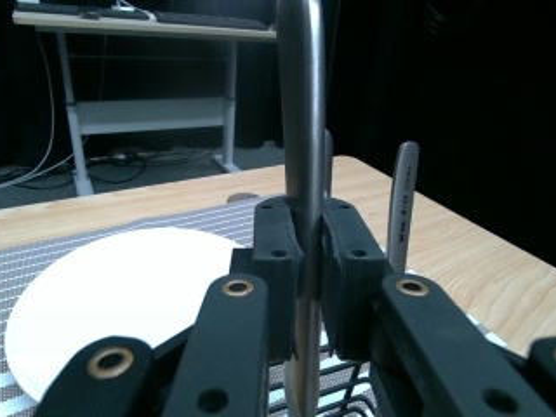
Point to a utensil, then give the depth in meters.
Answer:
(304, 131), 0.094 meters

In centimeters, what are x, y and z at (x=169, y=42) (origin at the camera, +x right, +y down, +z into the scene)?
(-52.3, -79.8, 179.1)

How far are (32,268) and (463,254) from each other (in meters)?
0.442

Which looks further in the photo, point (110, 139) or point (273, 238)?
point (110, 139)

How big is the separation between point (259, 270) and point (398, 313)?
0.090 ft

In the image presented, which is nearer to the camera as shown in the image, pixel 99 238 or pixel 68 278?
pixel 68 278

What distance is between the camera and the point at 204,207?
1.498ft

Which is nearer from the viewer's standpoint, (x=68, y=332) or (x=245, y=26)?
(x=68, y=332)

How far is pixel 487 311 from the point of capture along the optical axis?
0.353m

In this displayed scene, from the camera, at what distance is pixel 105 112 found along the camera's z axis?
1643 mm

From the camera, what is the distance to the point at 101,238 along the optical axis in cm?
34.8

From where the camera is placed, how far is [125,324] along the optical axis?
28.4 centimetres

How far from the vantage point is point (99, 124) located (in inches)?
64.70

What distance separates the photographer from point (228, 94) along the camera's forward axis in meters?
1.890

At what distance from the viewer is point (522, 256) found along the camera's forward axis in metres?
0.444

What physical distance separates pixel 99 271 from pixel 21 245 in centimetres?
10.0

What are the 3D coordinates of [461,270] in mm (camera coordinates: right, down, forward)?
(194, 65, 405)

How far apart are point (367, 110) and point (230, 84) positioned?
0.745m
